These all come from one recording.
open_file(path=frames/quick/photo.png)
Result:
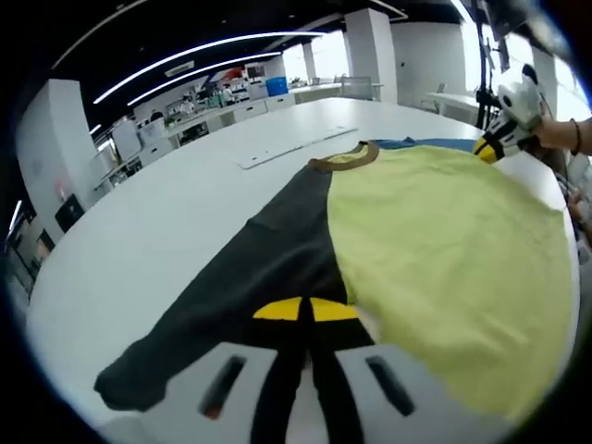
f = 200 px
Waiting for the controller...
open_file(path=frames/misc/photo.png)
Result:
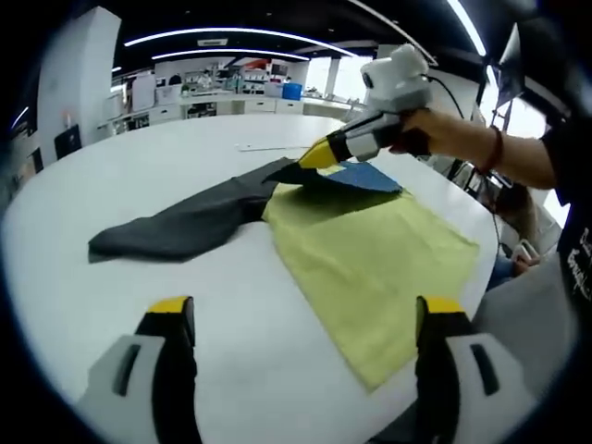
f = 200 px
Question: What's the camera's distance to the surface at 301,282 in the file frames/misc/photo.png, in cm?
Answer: 20.2 centimeters

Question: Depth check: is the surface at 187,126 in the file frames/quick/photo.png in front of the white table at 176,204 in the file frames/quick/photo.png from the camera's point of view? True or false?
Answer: false

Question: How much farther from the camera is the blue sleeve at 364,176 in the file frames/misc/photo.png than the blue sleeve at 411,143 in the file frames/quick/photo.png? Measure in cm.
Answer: 13.2 centimeters

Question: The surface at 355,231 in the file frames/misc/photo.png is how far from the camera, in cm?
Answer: 28.5 centimeters

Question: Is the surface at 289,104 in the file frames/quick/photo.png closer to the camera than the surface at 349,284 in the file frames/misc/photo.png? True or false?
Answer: false

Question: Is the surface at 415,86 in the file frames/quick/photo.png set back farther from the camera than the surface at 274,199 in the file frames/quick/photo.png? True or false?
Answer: true

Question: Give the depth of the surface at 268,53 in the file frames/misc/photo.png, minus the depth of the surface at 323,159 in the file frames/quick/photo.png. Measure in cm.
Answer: 476.9 centimeters

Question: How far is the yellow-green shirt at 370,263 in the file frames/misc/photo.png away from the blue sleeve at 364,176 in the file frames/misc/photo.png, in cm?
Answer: 26.7 centimeters

